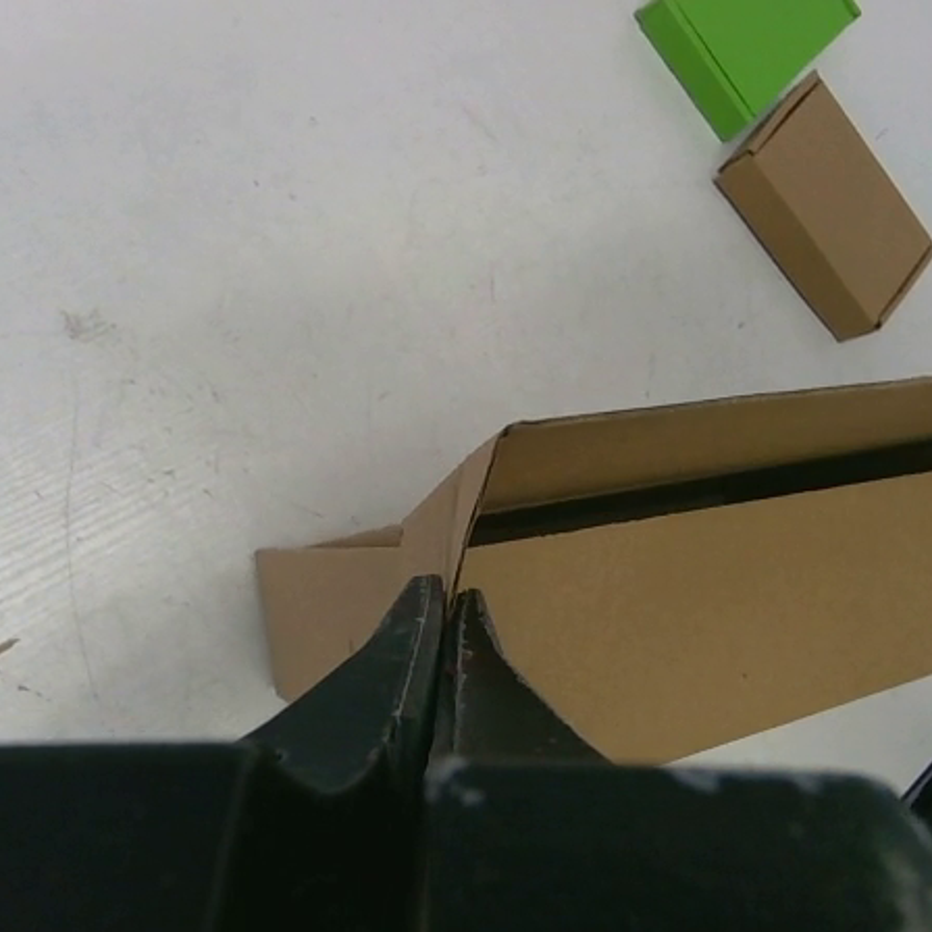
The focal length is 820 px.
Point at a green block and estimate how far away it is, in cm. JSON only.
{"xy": [735, 53], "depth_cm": 45.0}
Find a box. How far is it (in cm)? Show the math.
Position in the image: (822, 206)
Edge pixels: (762, 122), (898, 304)
Span in the image = √((898 - 762)² + (304 - 122)²) = 227 px
Physical span ≈ 13.4 cm
Distance = focal length · physical span / span in the image = 820 · 13.4 / 227 = 48.4 cm
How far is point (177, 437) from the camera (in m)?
0.338
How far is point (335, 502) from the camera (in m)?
0.363
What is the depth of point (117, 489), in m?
0.326
